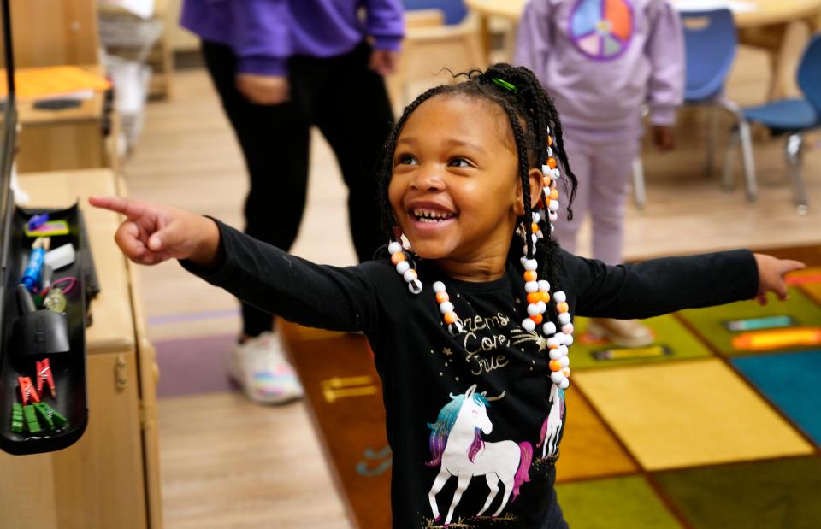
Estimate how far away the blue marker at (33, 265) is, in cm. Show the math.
Edges: (39, 237), (29, 292)
Actual size across the line of sight ≈ 9.3 cm
Size in pixels = √((39 − 29)² + (292 − 237)²) = 56 px
Focal length ≈ 1130 px
Distance from the camera = focal length × actual size ÷ size in pixels = 1130 × 9.3 ÷ 56 = 187.7 cm
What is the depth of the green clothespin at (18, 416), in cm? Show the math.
Edges: (17, 402), (17, 433)
Actual size across the line of sight ≈ 3.8 cm
Size in pixels = 433 − 402 = 31 px
Distance from the camera = focal length × actual size ÷ size in pixels = 1130 × 3.8 ÷ 31 = 138.5 cm
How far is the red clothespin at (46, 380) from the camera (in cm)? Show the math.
Edges: (47, 358), (51, 396)
Actual size across the line of sight ≈ 5.1 cm
Size in pixels = √((51 − 47)² + (396 − 358)²) = 38 px
Distance from the camera = focal length × actual size ÷ size in pixels = 1130 × 5.1 ÷ 38 = 151.7 cm
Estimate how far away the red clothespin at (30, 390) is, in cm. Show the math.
Edges: (26, 376), (31, 403)
Actual size across the line of sight ≈ 3.5 cm
Size in pixels = √((31 − 26)² + (403 − 376)²) = 27 px
Distance from the camera = focal length × actual size ÷ size in pixels = 1130 × 3.5 ÷ 27 = 146.5 cm
